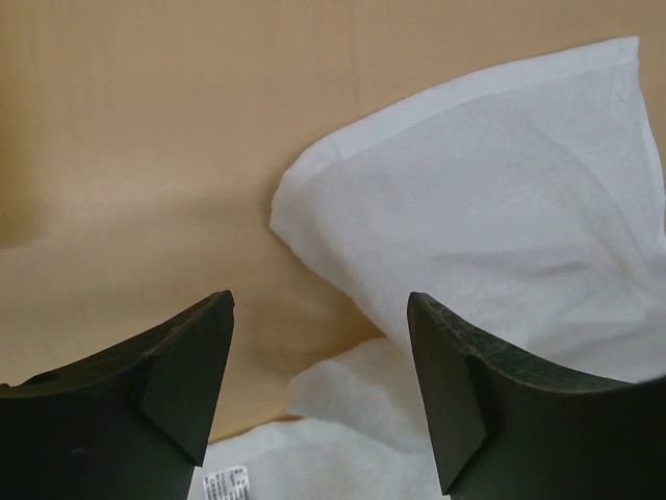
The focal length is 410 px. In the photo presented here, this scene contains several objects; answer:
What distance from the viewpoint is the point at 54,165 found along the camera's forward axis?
19.4cm

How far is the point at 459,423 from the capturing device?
3.51 inches

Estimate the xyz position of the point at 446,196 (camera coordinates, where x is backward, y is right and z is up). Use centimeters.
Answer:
(-24.4, 6.7, 3.6)

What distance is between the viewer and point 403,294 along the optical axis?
0.230 metres

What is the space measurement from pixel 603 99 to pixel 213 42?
0.811 feet

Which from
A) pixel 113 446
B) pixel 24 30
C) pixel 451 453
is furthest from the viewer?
pixel 24 30

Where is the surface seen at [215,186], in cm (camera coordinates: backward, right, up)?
(-21.3, -6.3, 3.6)

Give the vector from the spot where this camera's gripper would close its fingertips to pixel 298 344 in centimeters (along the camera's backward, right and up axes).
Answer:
(-8.2, -1.6, -3.4)

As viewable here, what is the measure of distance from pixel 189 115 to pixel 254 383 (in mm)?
148

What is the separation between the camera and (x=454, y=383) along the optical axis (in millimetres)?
92

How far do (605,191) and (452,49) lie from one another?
0.470ft

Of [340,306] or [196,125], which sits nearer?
[196,125]

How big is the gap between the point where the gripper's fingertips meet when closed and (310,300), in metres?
0.083

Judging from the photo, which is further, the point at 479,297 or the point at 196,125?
the point at 479,297

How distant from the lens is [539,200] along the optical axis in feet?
0.859

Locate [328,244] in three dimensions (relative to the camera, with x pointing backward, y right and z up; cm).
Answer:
(-22.8, -0.4, 0.6)

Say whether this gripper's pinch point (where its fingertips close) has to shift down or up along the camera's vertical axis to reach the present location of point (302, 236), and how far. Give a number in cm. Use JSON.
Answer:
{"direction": "up", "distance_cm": 2.7}

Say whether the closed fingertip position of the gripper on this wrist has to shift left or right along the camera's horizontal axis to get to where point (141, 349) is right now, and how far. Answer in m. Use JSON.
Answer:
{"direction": "left", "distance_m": 0.038}

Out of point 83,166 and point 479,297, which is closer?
point 83,166

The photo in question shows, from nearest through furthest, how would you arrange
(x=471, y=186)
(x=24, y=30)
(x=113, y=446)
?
(x=113, y=446) → (x=24, y=30) → (x=471, y=186)

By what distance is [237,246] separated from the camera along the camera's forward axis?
219 mm

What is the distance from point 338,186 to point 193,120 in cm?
8.3

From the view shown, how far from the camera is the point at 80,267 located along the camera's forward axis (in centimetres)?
20.1

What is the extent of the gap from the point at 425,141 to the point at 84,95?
0.179m

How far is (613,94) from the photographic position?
0.269m

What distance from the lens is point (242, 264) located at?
0.723ft

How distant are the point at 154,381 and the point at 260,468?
17.1cm
